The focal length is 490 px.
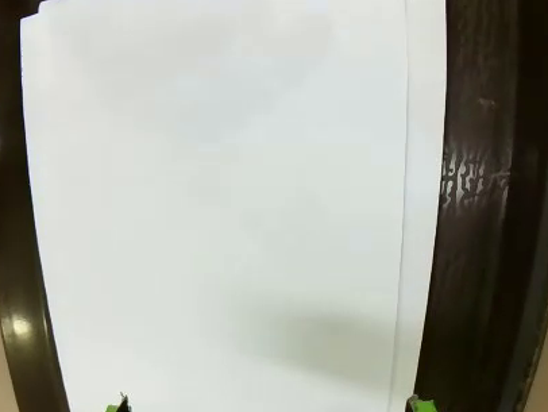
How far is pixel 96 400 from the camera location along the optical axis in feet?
0.89

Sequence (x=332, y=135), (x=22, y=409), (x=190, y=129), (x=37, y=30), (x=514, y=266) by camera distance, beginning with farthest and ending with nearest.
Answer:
1. (x=22, y=409)
2. (x=37, y=30)
3. (x=190, y=129)
4. (x=332, y=135)
5. (x=514, y=266)

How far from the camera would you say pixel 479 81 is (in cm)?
14.3

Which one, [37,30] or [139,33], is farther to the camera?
[37,30]

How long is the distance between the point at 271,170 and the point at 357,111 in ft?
0.13

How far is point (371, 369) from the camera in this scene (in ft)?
0.58

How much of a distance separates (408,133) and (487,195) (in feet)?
0.11

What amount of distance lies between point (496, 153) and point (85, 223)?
7.80 inches

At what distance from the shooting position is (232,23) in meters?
0.18

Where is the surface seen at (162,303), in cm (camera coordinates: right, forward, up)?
(-5.3, 22.5, -4.6)

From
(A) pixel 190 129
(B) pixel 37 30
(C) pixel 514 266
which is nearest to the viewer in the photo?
(C) pixel 514 266

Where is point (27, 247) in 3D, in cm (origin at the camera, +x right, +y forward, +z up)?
(-15.0, 27.1, -2.2)

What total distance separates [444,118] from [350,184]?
41 millimetres

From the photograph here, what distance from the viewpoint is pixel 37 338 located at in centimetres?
28.3

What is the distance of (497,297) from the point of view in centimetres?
14.9

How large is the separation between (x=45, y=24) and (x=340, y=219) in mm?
193

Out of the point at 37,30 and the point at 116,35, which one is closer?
the point at 116,35

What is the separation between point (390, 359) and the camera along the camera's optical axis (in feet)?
0.57

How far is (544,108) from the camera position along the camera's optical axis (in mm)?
129

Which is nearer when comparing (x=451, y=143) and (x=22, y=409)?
(x=451, y=143)

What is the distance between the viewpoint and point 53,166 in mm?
250

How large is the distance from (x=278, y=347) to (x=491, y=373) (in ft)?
0.29

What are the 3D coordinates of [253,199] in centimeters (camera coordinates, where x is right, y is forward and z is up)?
(-0.8, 19.1, 0.3)
